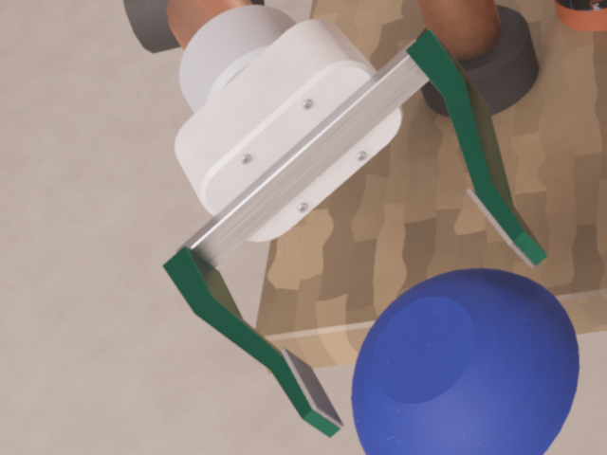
What's the range from the camera to the bowl at (467, 369)?
18.2 inches

What's the range from the camera to the surface at (208, 4)?
25.2 inches

What's the range from the camera to the surface at (283, 380)?
20.2 inches

